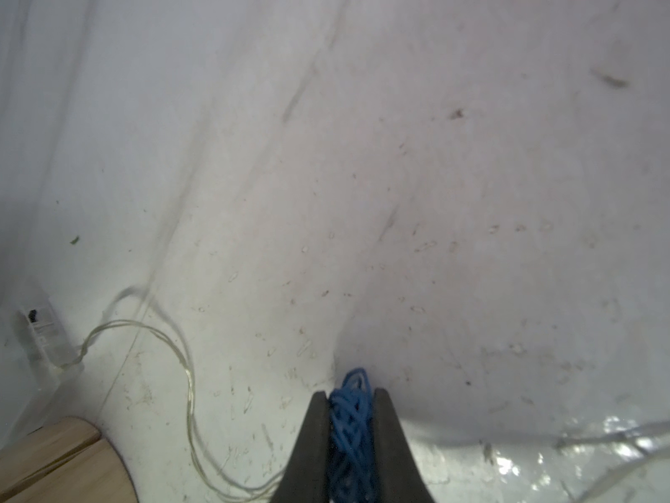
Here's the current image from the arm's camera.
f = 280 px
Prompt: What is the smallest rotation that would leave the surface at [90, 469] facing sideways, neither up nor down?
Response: about 3 deg

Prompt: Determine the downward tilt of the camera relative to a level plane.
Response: about 67 deg

